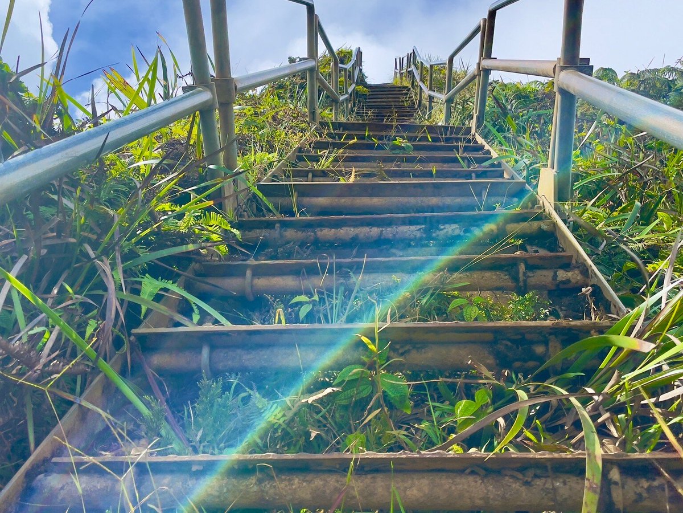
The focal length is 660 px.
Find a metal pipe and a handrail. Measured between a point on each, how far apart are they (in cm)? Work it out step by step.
Metal pipe: pixel (314, 57), depth ≈ 312.8 cm
Handrail: pixel (448, 62), depth ≈ 380.1 cm
Difference across the image ≈ 76.5 cm
Depth difference = 380.1 - 312.8 = 67.3 cm
Distance = √(difference across the image² + depth difference²) = √(76.5² + 67.3²) = 101.9 cm
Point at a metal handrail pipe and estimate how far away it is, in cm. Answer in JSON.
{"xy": [272, 74], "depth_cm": 221.5}
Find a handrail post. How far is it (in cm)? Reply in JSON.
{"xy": [484, 72], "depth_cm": 289.7}
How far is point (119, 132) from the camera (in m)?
1.398
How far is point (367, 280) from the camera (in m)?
1.657
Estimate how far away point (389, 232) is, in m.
1.854
